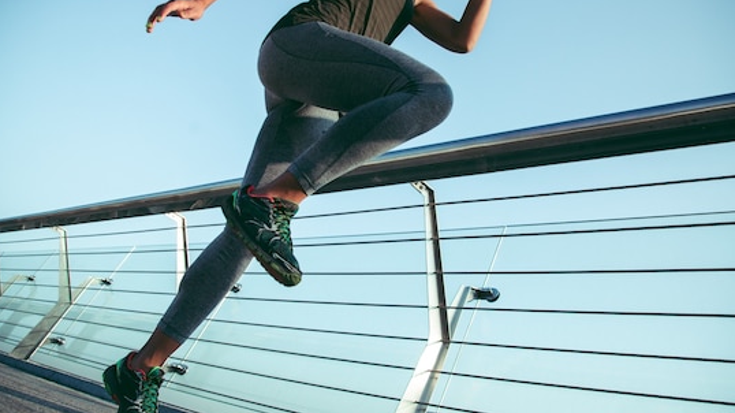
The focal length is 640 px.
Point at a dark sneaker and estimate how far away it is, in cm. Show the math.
Position in the image: (265, 231)
Opposite edges: (238, 189), (297, 283)
Span in the image = sqrt((297 - 238)^2 + (283 - 189)^2) = 111 px
Real span ≈ 23.4 cm
Distance from the camera = focal length * real span / span in the image = 640 * 23.4 / 111 = 134.9 cm
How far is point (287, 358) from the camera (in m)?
2.098
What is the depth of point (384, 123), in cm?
135.7
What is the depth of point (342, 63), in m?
1.437
